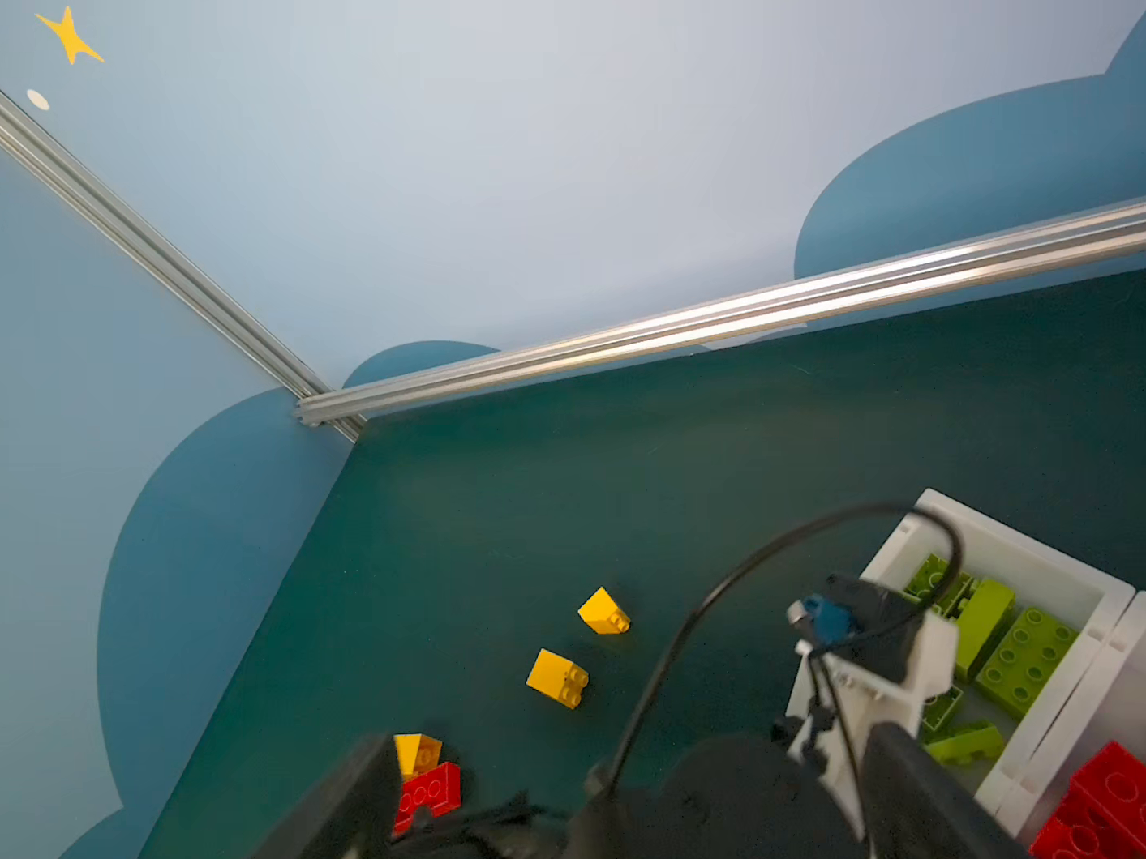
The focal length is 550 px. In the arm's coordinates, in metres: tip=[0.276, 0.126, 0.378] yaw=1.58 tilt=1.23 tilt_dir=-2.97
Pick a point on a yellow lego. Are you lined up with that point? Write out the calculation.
Yellow lego: at (560, 680)
Spot straight below the gripper: (688, 811)
Offset right in the picture ≈ -0.199 m
Offset up in the picture ≈ 0.155 m
Picture right, in the arm's axes = (cos(yaw), sin(yaw)) = (cos(1.58), sin(1.58)) = (-0.009, 1.000)
Picture up, in the arm's axes = (-sin(yaw), cos(yaw)) = (-1.000, -0.009)
Move = offset right × picture right + offset up × picture up = -0.199 × (-0.009, 1.000) + 0.155 × (-1.000, -0.009) = (-0.153, -0.200) m
Goal = tip + move = (0.276, 0.126) + (-0.153, -0.200) = (0.123, -0.074) m
Distance to move = √((-0.153)² + (-0.200)²) = 0.252 m
Lined up (within 0.02 m)? 0.252 ≥ 0.02, so no
